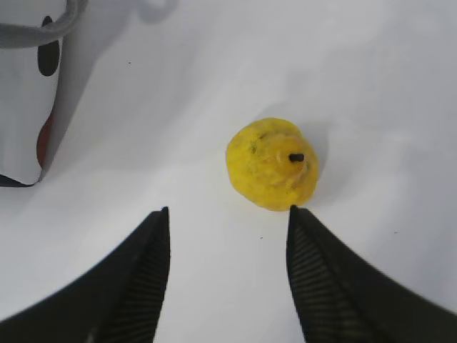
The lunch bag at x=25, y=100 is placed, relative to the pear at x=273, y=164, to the left in this shot.
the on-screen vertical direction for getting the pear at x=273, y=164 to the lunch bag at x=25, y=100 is up
